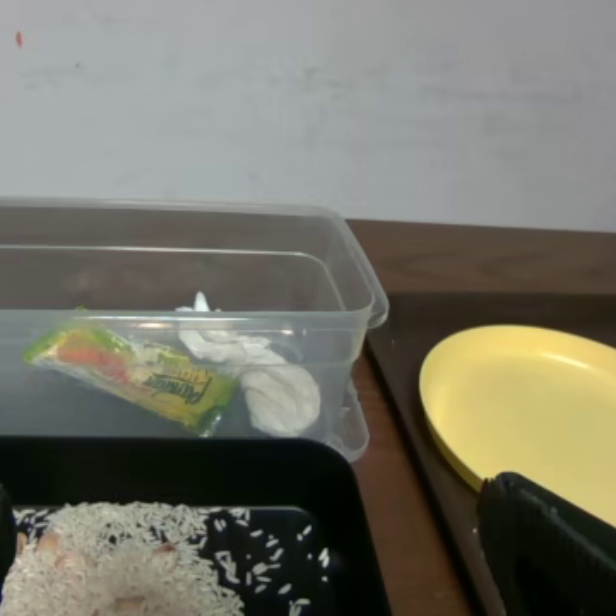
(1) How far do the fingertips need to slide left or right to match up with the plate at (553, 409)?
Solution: Right 20.1 centimetres.
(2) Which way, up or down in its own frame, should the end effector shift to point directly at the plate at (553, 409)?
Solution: Down.
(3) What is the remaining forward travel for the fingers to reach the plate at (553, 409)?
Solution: 22.3 centimetres.
